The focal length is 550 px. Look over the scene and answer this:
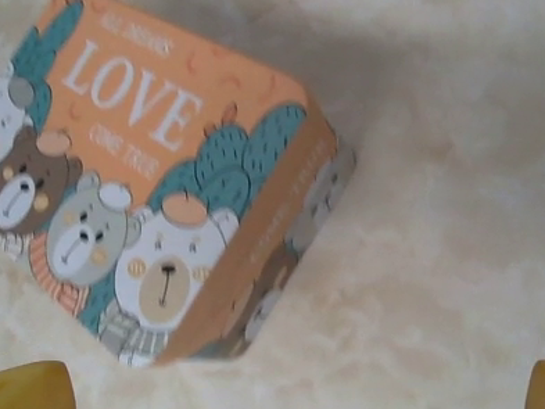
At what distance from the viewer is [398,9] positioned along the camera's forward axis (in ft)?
0.932

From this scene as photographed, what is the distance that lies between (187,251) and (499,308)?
0.132 metres

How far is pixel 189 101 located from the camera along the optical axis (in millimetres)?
232

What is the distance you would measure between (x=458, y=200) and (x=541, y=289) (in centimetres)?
5.2

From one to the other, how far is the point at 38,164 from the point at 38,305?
0.113m

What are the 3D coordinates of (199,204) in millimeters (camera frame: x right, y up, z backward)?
(-29, 0, -216)

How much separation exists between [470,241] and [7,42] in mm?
368

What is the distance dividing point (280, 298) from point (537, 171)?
13.3 centimetres

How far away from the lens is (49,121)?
0.266 metres

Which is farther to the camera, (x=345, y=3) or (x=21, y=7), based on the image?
(x=21, y=7)

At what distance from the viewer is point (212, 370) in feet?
0.905

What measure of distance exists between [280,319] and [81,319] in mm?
93

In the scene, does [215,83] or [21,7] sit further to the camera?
[21,7]

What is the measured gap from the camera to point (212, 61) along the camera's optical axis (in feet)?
0.762

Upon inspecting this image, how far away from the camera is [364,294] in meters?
0.254

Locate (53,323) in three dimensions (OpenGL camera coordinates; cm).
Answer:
(-12.8, -7.0, -32.7)

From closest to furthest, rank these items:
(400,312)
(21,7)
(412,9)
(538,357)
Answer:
(538,357)
(400,312)
(412,9)
(21,7)

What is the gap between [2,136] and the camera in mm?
277

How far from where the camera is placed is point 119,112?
24.7 centimetres

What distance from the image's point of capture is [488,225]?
238 mm

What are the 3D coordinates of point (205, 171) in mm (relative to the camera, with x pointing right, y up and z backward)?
(-26, 13, -219)

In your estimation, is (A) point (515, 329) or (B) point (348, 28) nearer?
(A) point (515, 329)

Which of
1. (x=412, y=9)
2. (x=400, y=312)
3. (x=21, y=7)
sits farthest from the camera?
(x=21, y=7)
